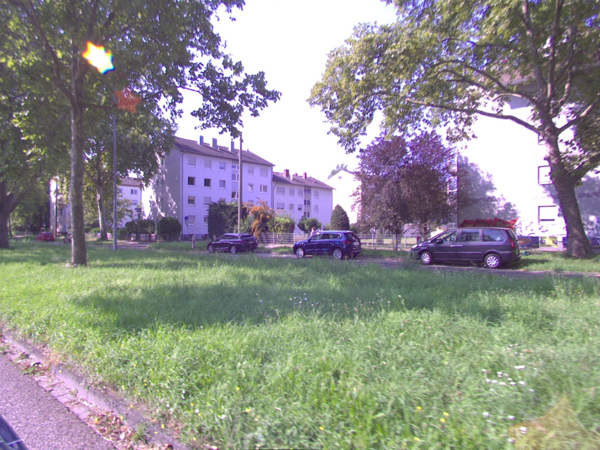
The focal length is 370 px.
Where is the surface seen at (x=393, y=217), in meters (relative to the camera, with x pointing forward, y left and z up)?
(28.88, -7.11, 0.54)

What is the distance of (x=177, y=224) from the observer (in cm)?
4873

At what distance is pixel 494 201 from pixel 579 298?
25.7 metres

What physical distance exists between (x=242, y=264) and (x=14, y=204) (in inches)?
689

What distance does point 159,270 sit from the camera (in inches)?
324

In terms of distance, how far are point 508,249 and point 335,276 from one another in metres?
11.5

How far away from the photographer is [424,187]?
91.8ft

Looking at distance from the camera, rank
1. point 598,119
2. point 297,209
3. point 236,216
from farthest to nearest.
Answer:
point 297,209 > point 236,216 > point 598,119

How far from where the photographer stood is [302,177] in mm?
77333

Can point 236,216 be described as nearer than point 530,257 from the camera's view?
No

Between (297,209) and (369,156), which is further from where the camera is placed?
(297,209)

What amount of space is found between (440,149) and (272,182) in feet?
132

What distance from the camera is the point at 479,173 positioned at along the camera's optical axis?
29.8 metres

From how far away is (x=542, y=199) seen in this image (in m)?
27.1

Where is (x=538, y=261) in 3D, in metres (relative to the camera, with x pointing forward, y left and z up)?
(16.56, -10.17, -1.50)

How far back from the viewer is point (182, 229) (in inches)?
2056

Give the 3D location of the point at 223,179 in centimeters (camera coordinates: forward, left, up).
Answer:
(5766, 1197, 690)

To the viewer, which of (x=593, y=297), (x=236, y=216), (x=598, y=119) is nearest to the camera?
(x=593, y=297)

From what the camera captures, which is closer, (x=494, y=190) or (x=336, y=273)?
(x=336, y=273)

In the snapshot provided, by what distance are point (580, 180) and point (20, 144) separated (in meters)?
25.0

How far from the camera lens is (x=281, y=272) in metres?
8.46

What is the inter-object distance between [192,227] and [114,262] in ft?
142

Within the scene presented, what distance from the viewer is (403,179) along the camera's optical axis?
28.2m
